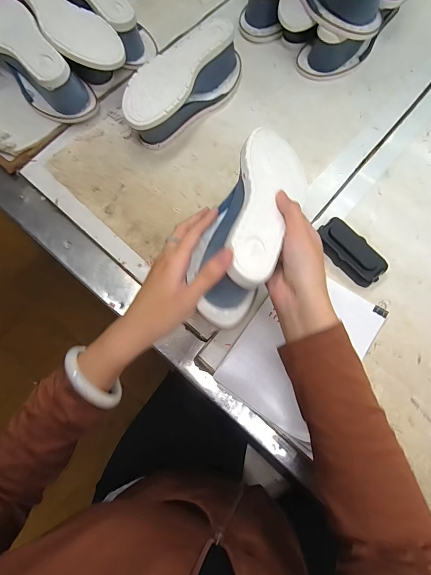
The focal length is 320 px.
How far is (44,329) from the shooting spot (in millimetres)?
1354

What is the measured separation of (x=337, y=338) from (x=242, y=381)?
0.163m

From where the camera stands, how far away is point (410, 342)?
1.440 ft

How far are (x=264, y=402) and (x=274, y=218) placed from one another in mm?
231

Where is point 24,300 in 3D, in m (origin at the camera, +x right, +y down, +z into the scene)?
(-0.798, 0.055, 1.337)

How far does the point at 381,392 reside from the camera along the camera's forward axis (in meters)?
0.420

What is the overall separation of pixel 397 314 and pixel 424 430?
150 millimetres

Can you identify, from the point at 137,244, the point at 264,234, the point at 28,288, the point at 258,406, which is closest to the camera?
the point at 264,234

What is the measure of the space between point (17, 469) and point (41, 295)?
3.925 feet

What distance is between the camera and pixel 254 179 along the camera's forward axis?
358 millimetres

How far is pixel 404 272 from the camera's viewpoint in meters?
0.472

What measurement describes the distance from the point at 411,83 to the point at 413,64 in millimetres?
47

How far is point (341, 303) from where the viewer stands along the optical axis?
0.450 metres

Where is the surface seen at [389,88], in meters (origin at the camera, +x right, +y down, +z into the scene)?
(0.313, -0.358, 0.577)

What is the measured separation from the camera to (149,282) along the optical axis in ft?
1.043

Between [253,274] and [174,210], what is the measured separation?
0.826 ft

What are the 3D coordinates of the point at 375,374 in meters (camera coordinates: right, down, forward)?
(0.214, 0.116, 0.428)

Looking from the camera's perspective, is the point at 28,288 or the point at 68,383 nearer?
the point at 68,383

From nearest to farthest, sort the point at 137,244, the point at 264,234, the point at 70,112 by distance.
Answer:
the point at 264,234, the point at 137,244, the point at 70,112

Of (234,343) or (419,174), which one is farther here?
(419,174)

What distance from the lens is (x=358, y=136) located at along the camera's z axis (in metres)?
0.549

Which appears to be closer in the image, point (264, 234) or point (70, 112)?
point (264, 234)

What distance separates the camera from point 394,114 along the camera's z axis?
558mm
